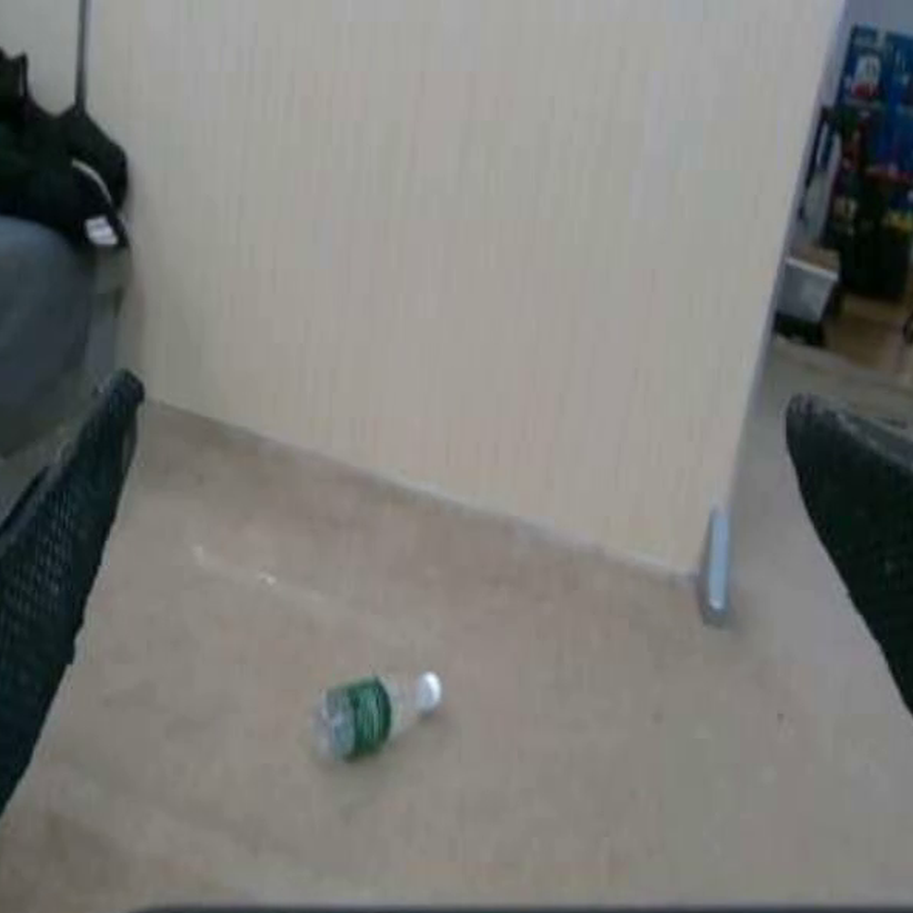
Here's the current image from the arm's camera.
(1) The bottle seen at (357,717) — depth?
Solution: 80.9cm.
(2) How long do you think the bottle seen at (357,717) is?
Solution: 15.3cm.
